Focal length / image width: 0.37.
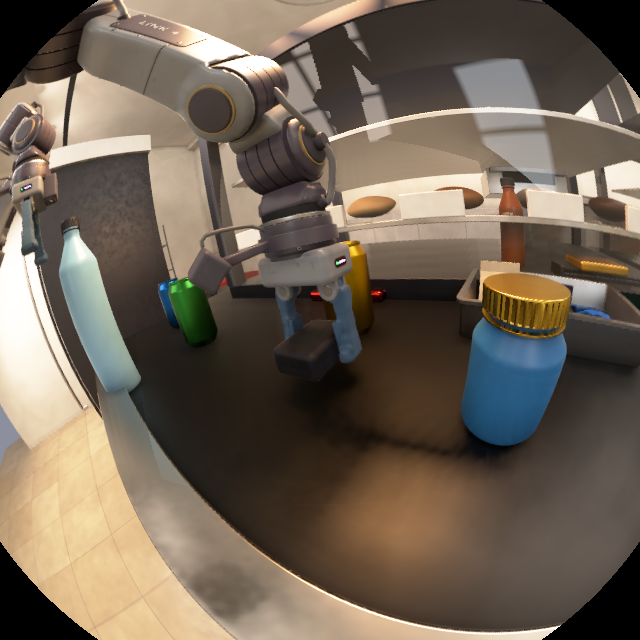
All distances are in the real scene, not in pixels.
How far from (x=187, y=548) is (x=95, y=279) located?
12.84 inches

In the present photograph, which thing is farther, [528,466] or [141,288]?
[141,288]

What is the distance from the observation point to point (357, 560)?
0.072 metres

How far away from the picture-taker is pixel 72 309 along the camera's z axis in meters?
0.186

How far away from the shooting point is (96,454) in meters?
1.042

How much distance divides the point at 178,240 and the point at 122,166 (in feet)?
5.608

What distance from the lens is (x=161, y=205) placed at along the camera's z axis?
7.558ft

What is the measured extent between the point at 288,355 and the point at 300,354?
1.2 centimetres

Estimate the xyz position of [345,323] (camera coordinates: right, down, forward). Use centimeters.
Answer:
(2.1, 0.3, 19.7)

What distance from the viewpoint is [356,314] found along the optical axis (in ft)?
0.939

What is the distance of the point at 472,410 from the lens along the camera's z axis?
0.406ft

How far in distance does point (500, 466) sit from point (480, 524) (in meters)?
0.042

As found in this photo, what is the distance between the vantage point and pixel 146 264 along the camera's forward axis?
4.241ft

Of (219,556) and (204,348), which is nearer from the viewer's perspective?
(219,556)

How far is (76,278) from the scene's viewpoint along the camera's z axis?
18.2cm

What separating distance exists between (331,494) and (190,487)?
92mm

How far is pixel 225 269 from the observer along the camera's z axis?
0.146m

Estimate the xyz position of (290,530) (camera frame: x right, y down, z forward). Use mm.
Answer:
(-17, 119, 94)

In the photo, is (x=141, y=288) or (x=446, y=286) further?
(x=141, y=288)

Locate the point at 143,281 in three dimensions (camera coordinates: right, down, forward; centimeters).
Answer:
(-122.1, -26.6, 128.9)

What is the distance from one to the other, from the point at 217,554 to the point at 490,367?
17.8cm

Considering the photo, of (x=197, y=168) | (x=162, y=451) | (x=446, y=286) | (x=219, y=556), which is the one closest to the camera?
(x=219, y=556)

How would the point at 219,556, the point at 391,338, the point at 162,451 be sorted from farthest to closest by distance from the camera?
1. the point at 391,338
2. the point at 162,451
3. the point at 219,556
